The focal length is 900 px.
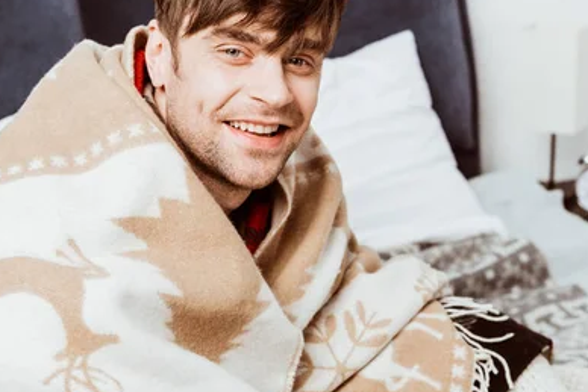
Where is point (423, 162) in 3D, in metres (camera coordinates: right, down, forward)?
(0.27, -0.07, 1.89)

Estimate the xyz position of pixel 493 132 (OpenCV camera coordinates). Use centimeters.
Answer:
(53, -17, 243)

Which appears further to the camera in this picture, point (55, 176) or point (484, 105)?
point (484, 105)

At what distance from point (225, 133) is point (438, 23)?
1.11m

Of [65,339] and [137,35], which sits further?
[137,35]

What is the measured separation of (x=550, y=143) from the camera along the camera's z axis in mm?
2421

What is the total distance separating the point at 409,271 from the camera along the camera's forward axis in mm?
1280

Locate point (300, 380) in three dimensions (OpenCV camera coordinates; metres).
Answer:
(0.01, 0.23, 1.15)

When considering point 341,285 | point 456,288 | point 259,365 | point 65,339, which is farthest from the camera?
point 456,288

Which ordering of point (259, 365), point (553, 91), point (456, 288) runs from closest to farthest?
point (259, 365) < point (456, 288) < point (553, 91)

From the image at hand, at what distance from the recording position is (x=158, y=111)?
1157 millimetres

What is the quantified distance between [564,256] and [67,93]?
113 centimetres

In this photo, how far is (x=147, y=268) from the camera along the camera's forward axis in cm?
98

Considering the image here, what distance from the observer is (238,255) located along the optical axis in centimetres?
103

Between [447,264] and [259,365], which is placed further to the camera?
[447,264]

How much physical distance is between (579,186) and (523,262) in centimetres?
57

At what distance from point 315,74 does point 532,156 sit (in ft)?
4.85

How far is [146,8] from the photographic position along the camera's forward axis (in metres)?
1.80

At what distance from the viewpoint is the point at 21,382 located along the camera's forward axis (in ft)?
2.89

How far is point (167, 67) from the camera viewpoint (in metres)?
1.13

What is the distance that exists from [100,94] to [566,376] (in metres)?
0.75

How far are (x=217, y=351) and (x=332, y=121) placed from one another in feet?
2.89

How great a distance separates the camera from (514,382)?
117cm
